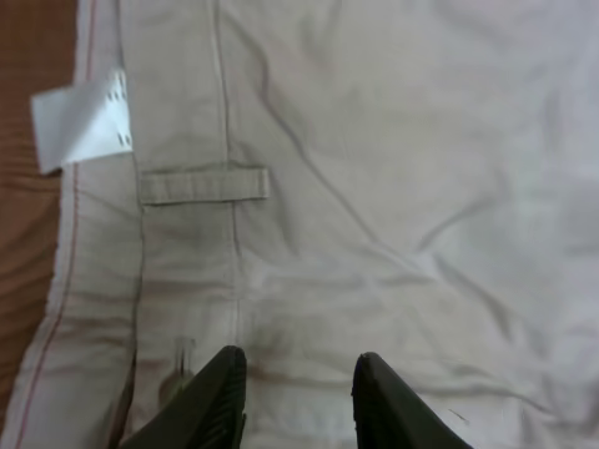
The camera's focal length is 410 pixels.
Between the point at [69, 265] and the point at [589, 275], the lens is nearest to the point at [69, 265].
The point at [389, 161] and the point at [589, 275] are 4.8 in apart.
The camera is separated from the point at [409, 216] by 7.7 in.
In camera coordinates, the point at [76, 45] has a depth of 7.3 in.
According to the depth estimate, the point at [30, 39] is 7.1 in from the camera.
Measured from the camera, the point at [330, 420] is 7.0 in away.
